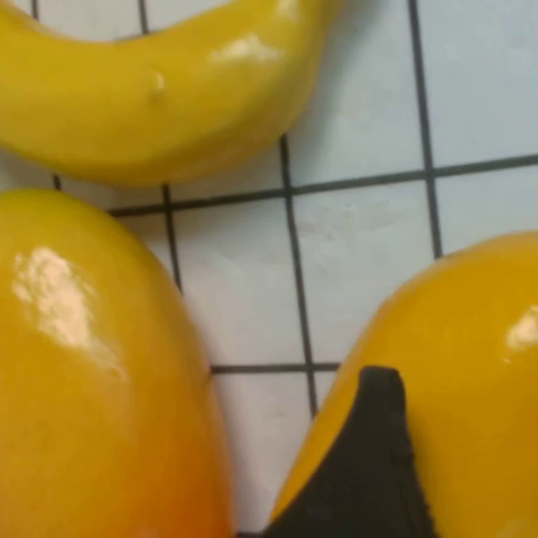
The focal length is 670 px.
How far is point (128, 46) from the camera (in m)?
0.163
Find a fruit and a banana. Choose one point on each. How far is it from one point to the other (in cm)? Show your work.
Fruit: pixel (104, 434), depth ~ 16.0 cm
Banana: pixel (172, 105), depth ~ 15.8 cm
Difference in the image plane ~ 7.9 cm
Depth difference = 16.0 - 15.8 = 0.2 cm
Distance = sqrt(difference in the image plane**2 + depth difference**2) = sqrt(7.9**2 + 0.2**2) = 7.9 cm
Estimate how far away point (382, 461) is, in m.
0.080
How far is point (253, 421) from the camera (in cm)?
19.8
